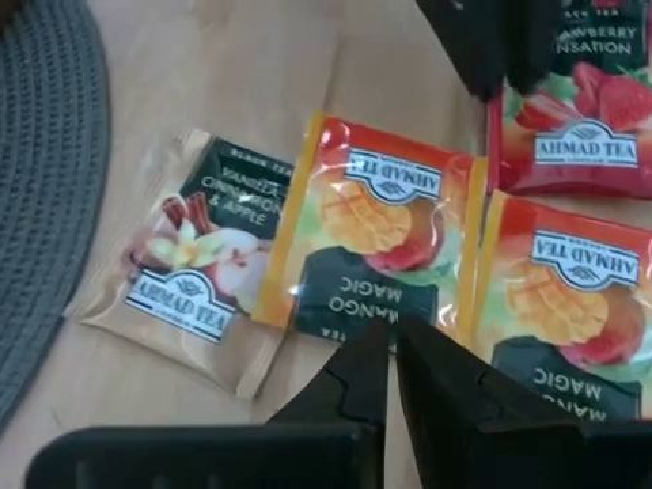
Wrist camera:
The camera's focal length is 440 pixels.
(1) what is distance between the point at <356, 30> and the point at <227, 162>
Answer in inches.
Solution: 3.0 inches
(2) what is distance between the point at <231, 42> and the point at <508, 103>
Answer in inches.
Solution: 4.3 inches
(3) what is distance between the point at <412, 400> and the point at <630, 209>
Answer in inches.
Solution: 4.3 inches
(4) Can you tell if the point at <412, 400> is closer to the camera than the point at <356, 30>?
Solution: Yes
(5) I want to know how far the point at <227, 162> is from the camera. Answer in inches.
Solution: 6.1 inches
